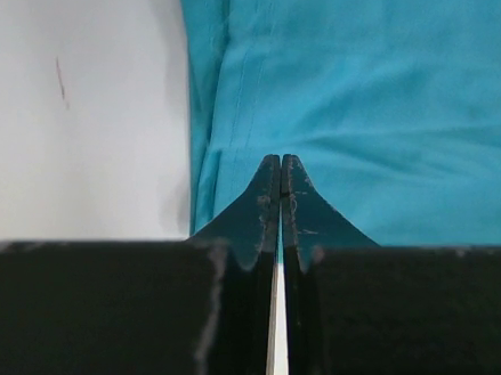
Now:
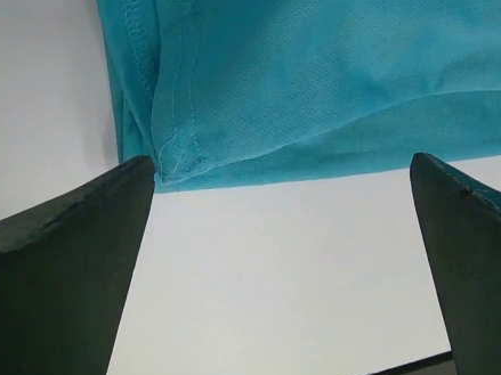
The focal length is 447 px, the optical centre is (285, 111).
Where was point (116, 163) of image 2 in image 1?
[188, 232]
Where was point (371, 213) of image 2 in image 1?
hidden
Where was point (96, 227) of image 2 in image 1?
on the gripper
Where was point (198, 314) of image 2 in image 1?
hidden
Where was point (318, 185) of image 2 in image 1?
hidden
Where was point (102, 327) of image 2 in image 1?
on the gripper
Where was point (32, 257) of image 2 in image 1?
on the gripper
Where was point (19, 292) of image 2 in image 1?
on the gripper
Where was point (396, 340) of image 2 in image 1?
out of view
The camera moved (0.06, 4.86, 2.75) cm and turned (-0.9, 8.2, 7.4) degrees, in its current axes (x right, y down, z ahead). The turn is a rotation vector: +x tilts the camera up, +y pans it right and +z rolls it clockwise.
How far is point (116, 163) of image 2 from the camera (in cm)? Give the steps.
Match in image 1: (188, 232)
Lens distortion: small
Without the rotation = (188, 232) rotated by (0.9, -8.2, -7.4) degrees = (136, 245)
Shift in y = 245 - 163 = 82 px
Pixels from centre = 245 - 111 = 134 px
Depth = (focal length × move down - pixels from centre × move ahead) / shift = (447 × 4.86 - 134 × 2.75) / 82 = (2172.42 - 368.5) / 82 = 1803.92 / 82 = 22.0 cm
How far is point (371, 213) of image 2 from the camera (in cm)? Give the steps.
Match in image 1: hidden, so can't triangulate
Depth ≈ 27.9 cm
